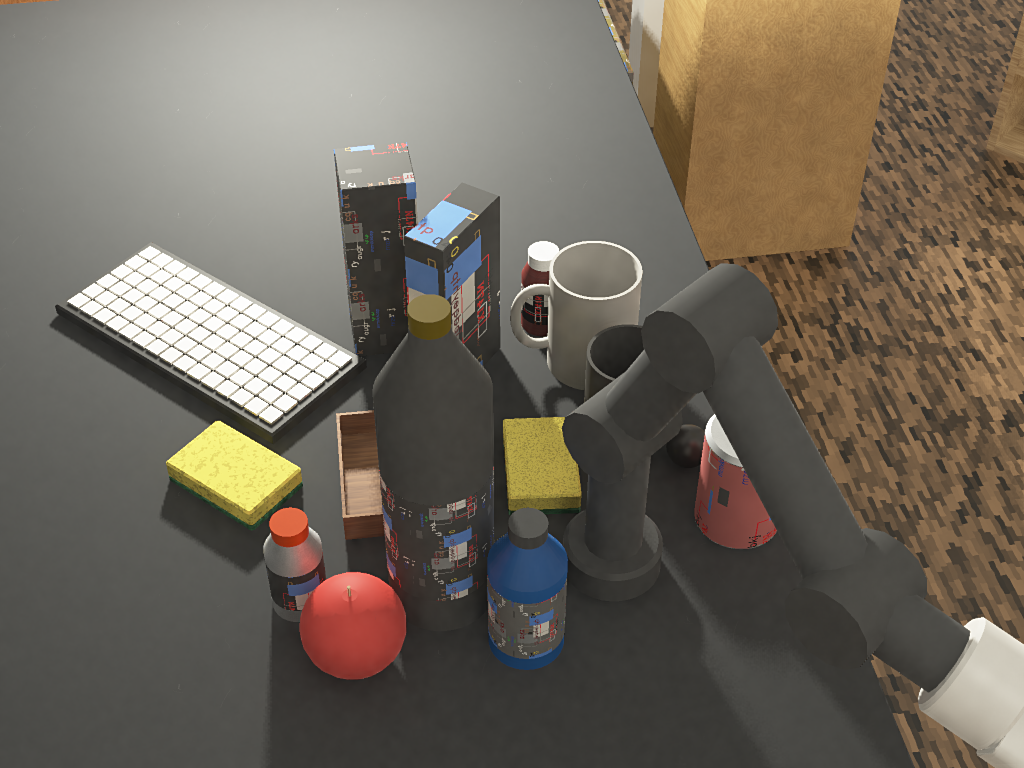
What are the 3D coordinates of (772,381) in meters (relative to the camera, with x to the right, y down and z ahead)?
(0.173, -0.002, 0.965)

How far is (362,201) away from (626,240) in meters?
0.37

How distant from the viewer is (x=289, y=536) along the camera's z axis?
1136 millimetres

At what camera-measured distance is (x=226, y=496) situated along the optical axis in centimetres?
126.5

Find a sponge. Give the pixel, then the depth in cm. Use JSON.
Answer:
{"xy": [539, 467], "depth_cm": 129.0}

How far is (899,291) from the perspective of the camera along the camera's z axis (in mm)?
2705

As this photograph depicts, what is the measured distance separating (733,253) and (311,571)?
174.4 cm

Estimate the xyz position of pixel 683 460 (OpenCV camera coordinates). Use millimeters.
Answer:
(153, 68, 1302)

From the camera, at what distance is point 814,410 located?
2.48 metres

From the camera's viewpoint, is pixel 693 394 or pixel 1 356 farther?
pixel 1 356

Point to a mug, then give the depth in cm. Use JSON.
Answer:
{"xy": [578, 312], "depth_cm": 133.2}

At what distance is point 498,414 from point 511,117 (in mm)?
499

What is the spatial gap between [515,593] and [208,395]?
0.42 m

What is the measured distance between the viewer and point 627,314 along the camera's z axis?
1.34 m

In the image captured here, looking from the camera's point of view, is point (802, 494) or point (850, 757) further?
point (850, 757)

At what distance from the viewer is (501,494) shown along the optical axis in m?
1.30

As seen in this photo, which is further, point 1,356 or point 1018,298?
point 1018,298

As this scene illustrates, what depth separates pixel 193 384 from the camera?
1.38 m

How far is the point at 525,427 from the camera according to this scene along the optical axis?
1.33 meters
